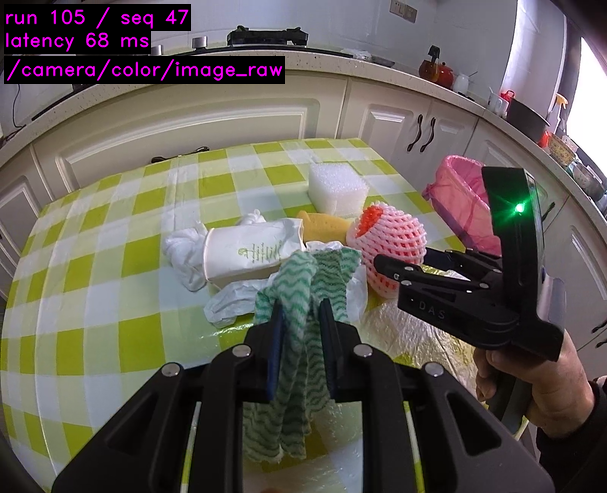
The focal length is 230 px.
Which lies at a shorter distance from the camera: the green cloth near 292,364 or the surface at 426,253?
The green cloth near 292,364.

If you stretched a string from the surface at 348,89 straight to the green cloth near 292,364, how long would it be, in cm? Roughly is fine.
~54 cm.

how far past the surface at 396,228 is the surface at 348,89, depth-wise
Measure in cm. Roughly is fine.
~22 cm.

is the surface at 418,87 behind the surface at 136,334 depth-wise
Yep.

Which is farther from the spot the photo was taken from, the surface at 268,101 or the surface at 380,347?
The surface at 268,101.

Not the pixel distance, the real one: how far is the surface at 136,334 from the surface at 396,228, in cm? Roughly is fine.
~27 cm.

